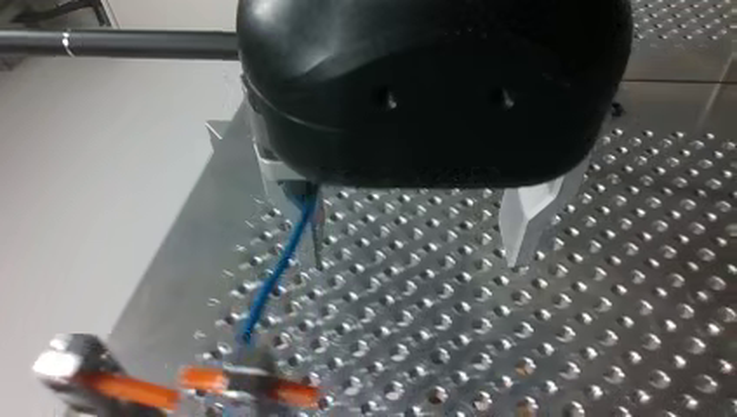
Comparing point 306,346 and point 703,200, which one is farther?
point 703,200

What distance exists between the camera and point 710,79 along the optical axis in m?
0.410

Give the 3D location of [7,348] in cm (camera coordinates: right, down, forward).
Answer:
(-76.5, 26.9, 110.7)

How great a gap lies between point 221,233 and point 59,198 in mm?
1320

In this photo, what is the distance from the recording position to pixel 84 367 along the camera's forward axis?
7.6 cm

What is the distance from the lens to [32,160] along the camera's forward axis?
1.530 metres

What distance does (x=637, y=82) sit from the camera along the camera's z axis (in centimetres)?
41.2

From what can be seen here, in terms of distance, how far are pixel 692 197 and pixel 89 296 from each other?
3.993 feet

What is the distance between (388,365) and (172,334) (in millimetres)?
113

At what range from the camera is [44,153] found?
154.8cm

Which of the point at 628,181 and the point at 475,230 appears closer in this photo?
the point at 475,230

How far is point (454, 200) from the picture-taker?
332 mm

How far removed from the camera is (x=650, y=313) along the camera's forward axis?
0.267m

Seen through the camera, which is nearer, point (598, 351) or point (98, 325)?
point (598, 351)

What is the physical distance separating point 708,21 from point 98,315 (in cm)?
119.4

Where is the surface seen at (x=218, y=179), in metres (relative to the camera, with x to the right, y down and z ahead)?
(-0.105, -0.027, 0.360)

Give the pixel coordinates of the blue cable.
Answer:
[280, 264]

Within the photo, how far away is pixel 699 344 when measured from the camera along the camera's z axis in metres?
0.255
